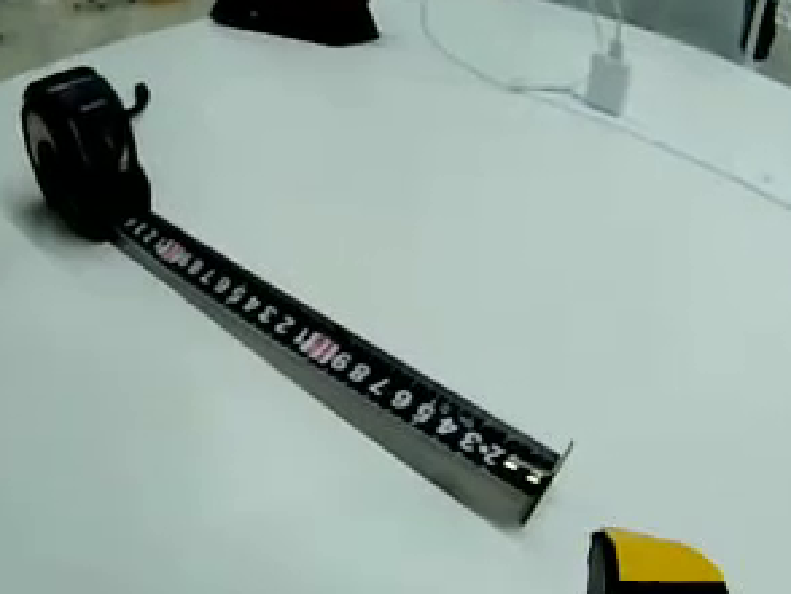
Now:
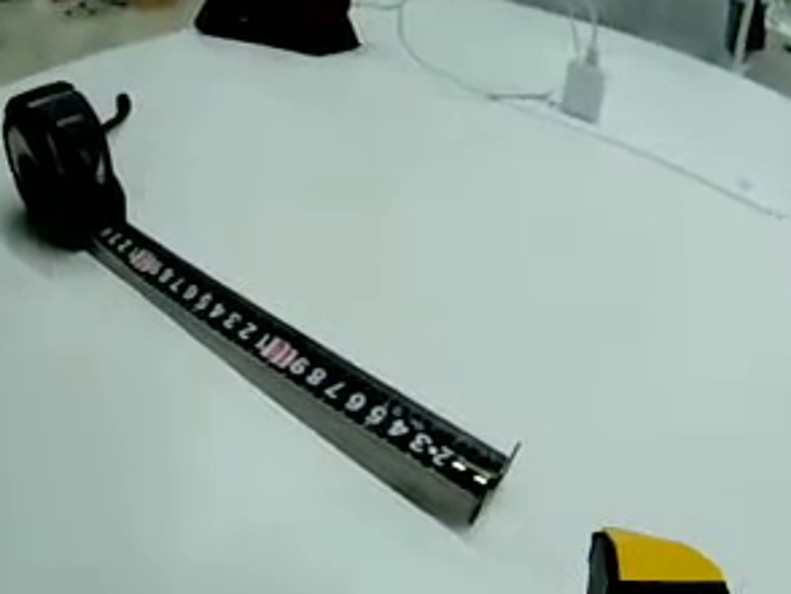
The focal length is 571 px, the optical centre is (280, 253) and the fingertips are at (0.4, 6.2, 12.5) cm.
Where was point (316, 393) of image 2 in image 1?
[359, 390]
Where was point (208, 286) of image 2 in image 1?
[241, 278]
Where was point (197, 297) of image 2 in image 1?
[230, 289]
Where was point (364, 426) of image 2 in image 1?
[411, 423]
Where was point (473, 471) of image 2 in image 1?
[525, 470]
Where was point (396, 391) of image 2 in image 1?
[443, 387]
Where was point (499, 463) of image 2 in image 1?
[551, 462]
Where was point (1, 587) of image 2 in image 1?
[8, 583]
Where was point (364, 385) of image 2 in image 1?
[410, 381]
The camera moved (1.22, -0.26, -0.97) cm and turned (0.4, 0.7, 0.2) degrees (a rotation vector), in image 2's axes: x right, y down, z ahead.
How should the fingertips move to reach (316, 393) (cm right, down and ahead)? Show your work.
Same point in image 1: (359, 390)
Lens distortion: small
Without the rotation = (359, 390) rotated by (-0.4, -0.7, -0.2) degrees = (353, 394)
Parallax in x = 353 - 316 = 37 px
Pixels from centre = 353 - 280 = 73 px
Depth = (focal length × move right - pixels from centre × move ahead) / parallax = (571 × 1.22 - 73 × (-0.97)) / 37 = (696.62 - (-70.81)) / 37 = 767.43 / 37 = 20.7 cm
Right of the camera = (x - centre x) × depth / focal length = (316 - 280) × 20.7 / 571 = 1.3 cm
Down from the camera = (y - centre y) × depth / focal length = (393 - 253) × 20.7 / 571 = 5.1 cm
From the fingertips = (right, down, depth) - fingertips = (1.3, 5.1, 20.7) - (0.4, 6.2, 12.5) = (0.9, -1.1, 8.2) cm
If I closed now, would that point be between the fingertips? no
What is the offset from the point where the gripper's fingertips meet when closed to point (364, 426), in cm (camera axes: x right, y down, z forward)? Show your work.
Same point in image 1: (411, 423)
Lens distortion: small
Without the rotation = (411, 423) rotated by (-0.4, -0.7, -0.2) degrees = (405, 426)
Parallax in x = 405 - 364 = 41 px
Pixels from centre = 405 - 280 = 125 px
Depth = (focal length × move right - pixels from centre × move ahead) / parallax = (571 × 1.22 - 125 × (-0.97)) / 41 = (696.62 - (-121.25)) / 41 = 817.87 / 41 = 19.9 cm
Right of the camera ≈ 3.1 cm
Down from the camera ≈ 6.3 cm
From the fingertips = (right, down, depth) - fingertips = (3.1, 6.3, 19.9) - (0.4, 6.2, 12.5) = (2.7, 0.1, 7.4) cm
If I closed now, would that point be between the fingertips? no
